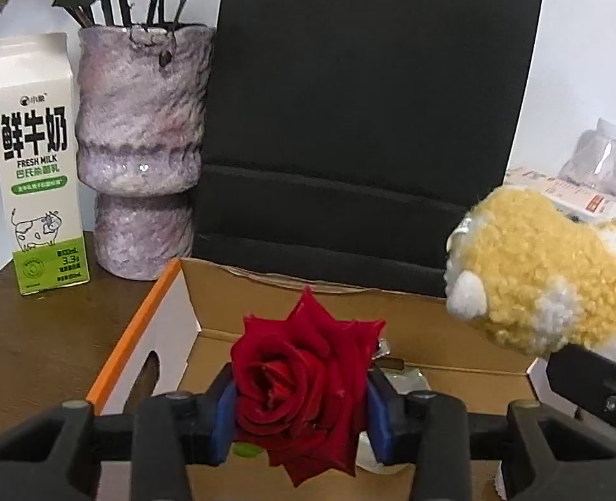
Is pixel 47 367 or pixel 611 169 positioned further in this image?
pixel 611 169

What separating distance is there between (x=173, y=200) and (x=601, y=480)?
0.420 metres

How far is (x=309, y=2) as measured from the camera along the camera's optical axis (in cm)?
33.2

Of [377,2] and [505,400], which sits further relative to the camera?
[505,400]

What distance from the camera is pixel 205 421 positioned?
0.101 meters

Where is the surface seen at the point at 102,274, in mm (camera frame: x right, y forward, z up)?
(-207, 447, -24)

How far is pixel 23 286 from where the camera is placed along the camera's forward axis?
1.278ft

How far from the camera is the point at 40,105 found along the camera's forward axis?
333mm

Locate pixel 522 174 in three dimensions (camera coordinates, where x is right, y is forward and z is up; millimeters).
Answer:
(218, 444, 77)

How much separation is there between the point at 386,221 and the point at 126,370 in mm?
247

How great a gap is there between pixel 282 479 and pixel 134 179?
267 mm

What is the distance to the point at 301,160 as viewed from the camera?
15.26 inches

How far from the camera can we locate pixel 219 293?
0.367m

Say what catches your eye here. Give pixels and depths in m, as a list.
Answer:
- red rose (302,388): 0.122 m
- milk carton (42,166): 0.357 m
- black paper bag (369,121): 0.369 m
- open cardboard box (445,337): 0.372 m

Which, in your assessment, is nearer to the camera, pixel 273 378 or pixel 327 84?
pixel 273 378

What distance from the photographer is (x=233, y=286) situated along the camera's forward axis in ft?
1.192

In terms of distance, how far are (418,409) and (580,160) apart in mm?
480

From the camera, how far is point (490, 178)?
0.375m
